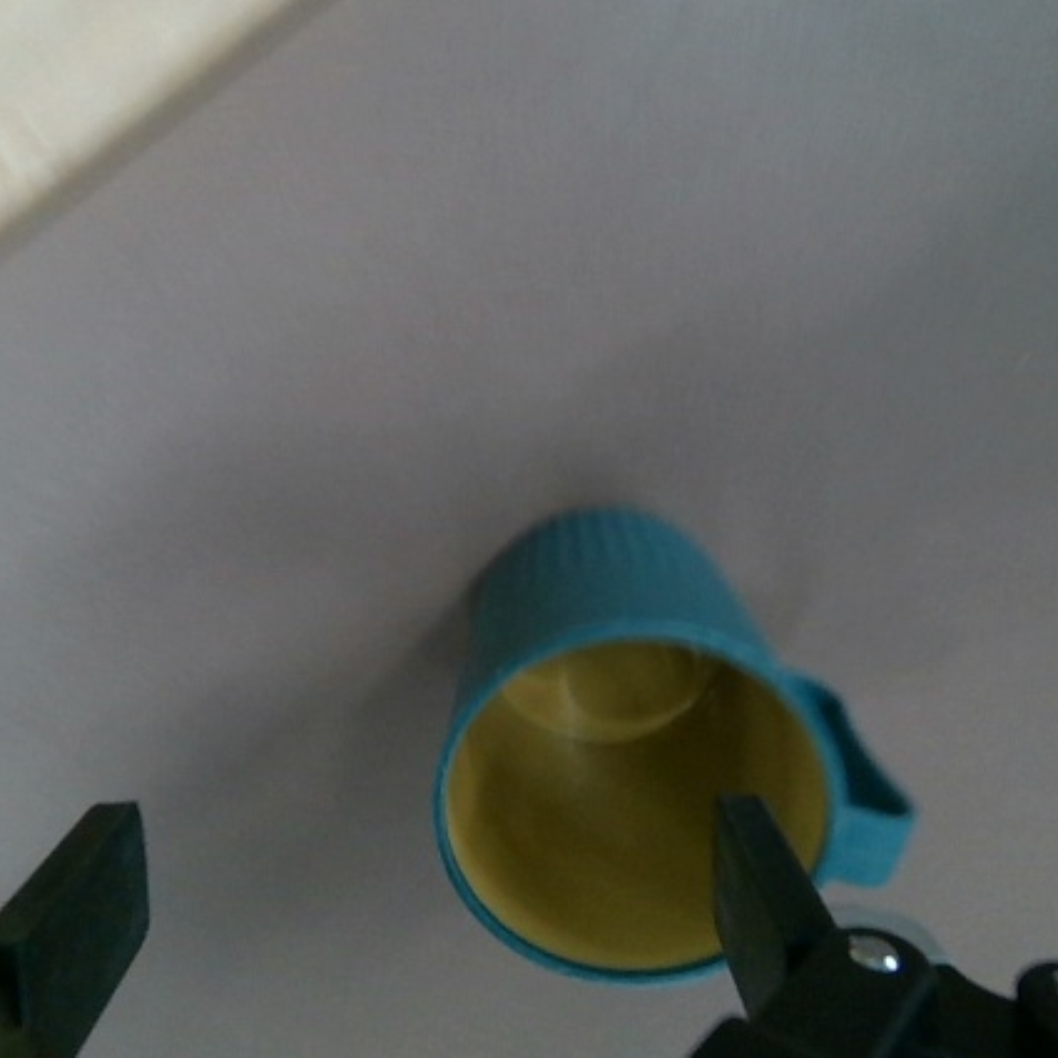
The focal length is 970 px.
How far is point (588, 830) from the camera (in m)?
0.24
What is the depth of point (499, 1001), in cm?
30.9
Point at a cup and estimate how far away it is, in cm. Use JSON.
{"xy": [623, 698], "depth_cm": 27.4}
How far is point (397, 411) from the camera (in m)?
0.27
